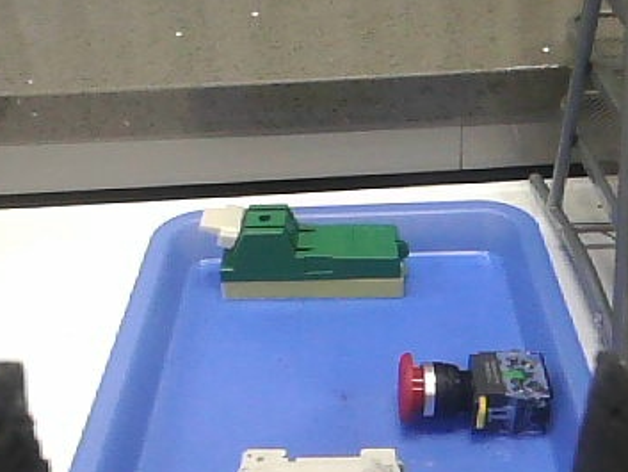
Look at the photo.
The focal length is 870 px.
I'd like the distance from the camera to the spot at pixel (479, 243).
~59.3 cm

Distance from the spot at pixel (479, 243) to the spot at pixel (54, 326)?
~28.5 cm

Based on this photo, what's the distance between the spot at pixel (297, 75) and the spot at pixel (627, 219)?
~27.9 cm

Guess how far the spot at pixel (468, 232) is from the lens.
~59.2 cm

Need depth of the spot at pixel (627, 219) from the camera.
~45.1 cm

Find the real distance, not the image one, between the spot at pixel (468, 232) and the spot at pixel (440, 73).
~12.2 cm

The spot at pixel (440, 73) is how far from the camera?
~63.0 cm

Which is nearer in depth, the spot at pixel (299, 18) or the spot at pixel (297, 75)?
The spot at pixel (297, 75)

